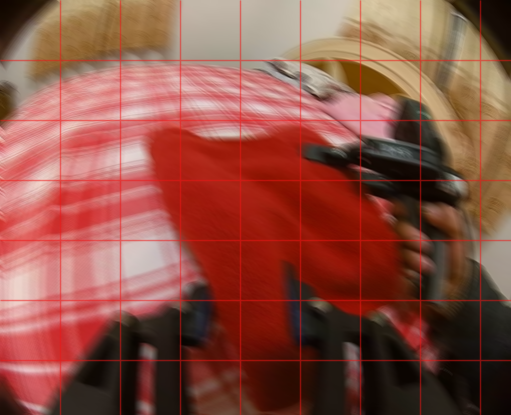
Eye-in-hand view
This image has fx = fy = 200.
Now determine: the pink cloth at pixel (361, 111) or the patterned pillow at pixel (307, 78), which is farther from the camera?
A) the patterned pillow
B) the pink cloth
A
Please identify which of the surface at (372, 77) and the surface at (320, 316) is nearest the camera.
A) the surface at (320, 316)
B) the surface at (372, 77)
A
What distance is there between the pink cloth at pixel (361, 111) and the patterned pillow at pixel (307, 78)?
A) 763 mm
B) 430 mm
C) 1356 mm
B
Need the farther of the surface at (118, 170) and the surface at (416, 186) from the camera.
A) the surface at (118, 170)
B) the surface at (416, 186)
A
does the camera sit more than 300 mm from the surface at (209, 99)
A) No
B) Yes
B
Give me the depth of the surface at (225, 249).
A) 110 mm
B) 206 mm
A
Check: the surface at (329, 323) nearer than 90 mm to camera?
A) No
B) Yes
B
